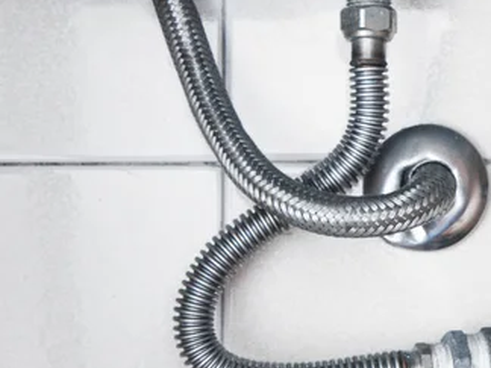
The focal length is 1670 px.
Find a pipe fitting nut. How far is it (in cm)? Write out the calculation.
Pixel: (367, 21)
Edge pixels: (340, 21), (394, 23)
Span in the image = √((394 − 340)² + (23 − 21)²) = 54 px
Actual span ≈ 2.5 cm
Distance from the camera = focal length × actual span / span in the image = 1670 × 2.5 / 54 = 77.3 cm
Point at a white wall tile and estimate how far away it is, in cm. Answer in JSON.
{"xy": [444, 44], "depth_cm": 84.7}
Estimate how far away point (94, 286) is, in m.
0.818
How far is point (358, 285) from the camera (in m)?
0.831
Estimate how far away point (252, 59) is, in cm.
83.7
